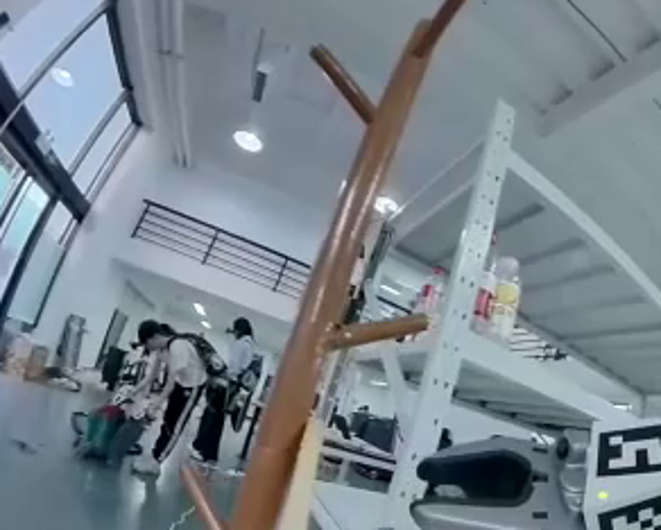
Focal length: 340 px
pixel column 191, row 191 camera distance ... 6.846 metres
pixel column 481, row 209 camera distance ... 0.604 metres
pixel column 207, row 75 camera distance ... 4.894 metres
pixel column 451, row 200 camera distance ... 0.861 metres
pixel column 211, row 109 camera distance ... 5.516 metres
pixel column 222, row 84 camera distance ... 4.982 metres
